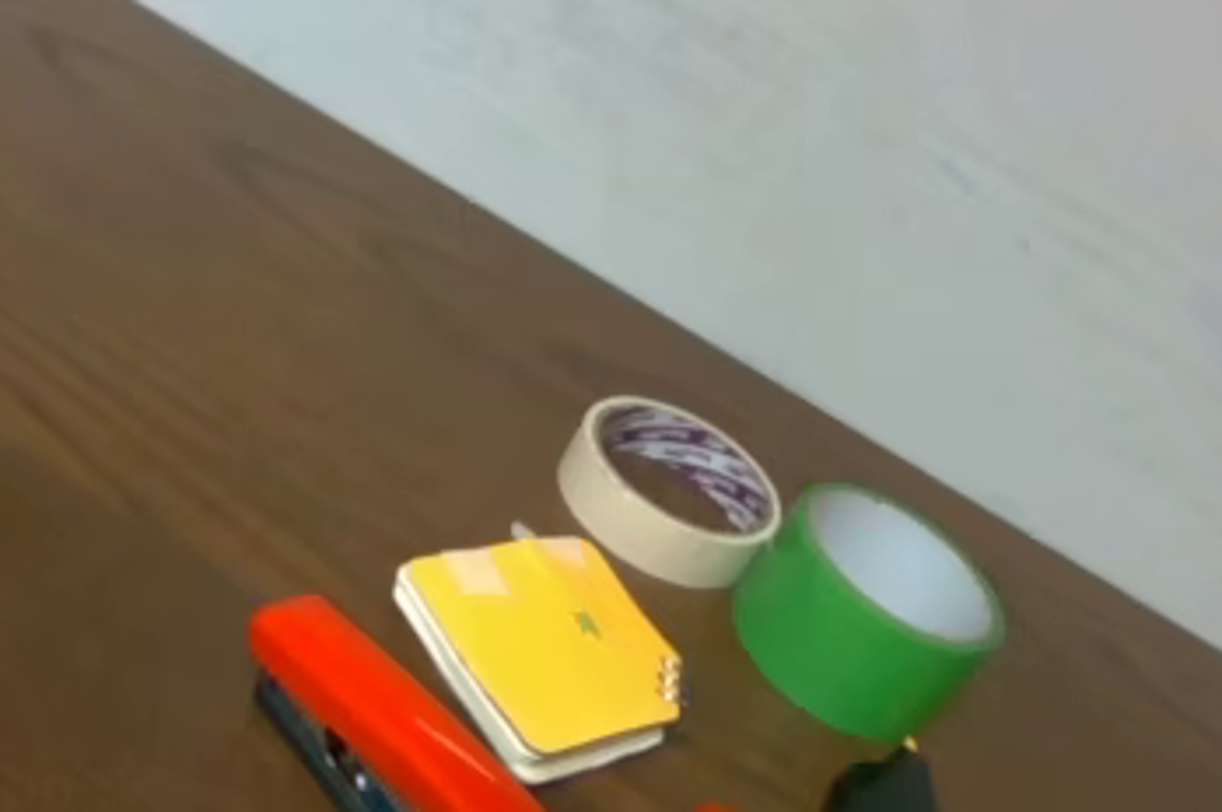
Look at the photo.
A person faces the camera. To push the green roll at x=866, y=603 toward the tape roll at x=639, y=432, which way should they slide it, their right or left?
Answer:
Right.
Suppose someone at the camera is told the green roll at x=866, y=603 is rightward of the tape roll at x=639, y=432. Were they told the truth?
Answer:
Yes.
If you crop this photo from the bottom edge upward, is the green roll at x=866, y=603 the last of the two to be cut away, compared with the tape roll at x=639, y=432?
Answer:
No.
